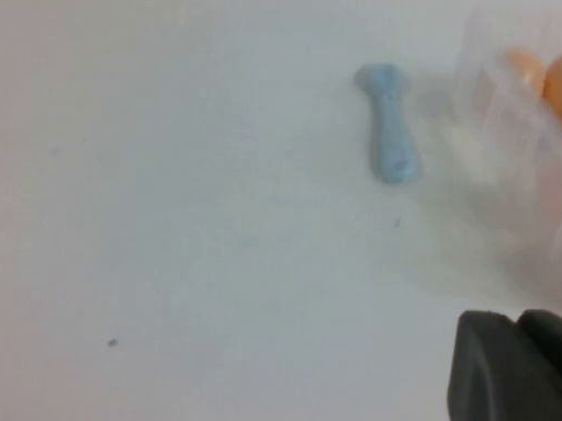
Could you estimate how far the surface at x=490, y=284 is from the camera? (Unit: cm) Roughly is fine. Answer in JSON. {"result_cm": 35}
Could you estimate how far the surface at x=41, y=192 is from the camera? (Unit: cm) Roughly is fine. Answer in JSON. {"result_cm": 38}
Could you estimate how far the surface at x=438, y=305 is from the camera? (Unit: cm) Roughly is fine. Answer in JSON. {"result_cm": 33}
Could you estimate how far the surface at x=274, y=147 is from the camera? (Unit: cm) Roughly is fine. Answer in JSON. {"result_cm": 43}
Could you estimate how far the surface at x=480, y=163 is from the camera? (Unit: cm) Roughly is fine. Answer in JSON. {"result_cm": 43}
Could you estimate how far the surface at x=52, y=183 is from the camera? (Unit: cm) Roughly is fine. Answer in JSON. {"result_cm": 38}
